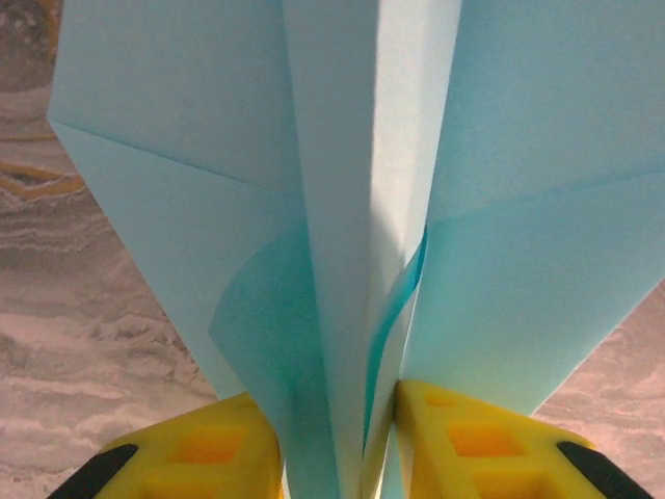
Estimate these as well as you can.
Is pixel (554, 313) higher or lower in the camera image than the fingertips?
higher
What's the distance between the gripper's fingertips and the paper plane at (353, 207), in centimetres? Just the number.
4.7
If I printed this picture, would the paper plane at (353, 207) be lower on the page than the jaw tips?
no
